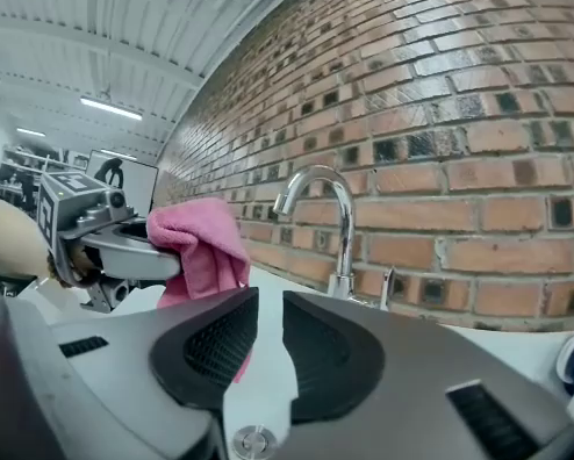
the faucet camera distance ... 26.8 cm.
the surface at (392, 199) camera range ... 29.0 cm.
